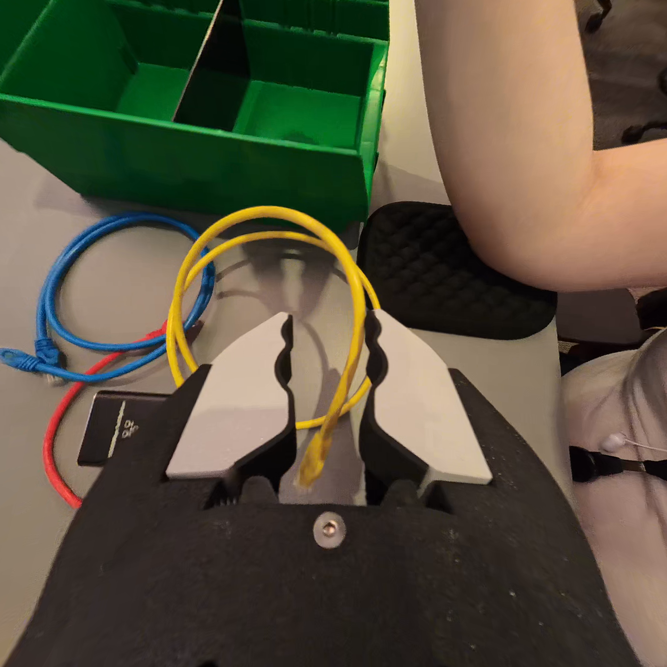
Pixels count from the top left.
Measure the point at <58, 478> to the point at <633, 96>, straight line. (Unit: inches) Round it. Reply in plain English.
The distance is about 93 inches.

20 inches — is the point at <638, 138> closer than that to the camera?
no

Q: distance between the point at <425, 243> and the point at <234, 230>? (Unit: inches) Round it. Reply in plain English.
Somewhere around 7 inches.

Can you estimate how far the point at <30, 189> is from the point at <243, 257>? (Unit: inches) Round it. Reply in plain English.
9 inches

